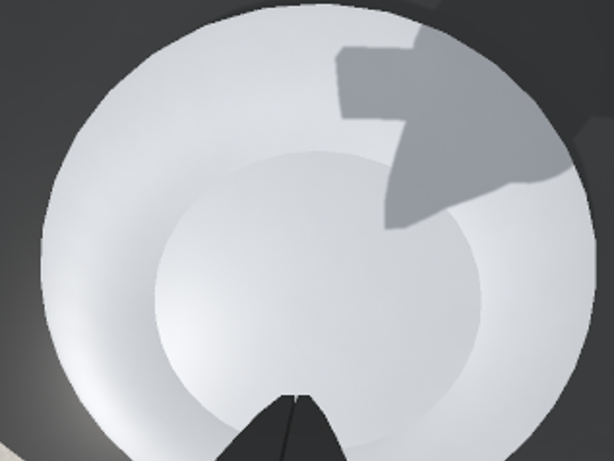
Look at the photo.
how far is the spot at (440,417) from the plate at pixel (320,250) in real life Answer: 0.09 m
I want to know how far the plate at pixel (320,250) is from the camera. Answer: 0.14 m
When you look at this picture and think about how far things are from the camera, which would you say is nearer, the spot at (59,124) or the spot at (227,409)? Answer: The spot at (59,124)
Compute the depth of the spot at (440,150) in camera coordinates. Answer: 0.13 m
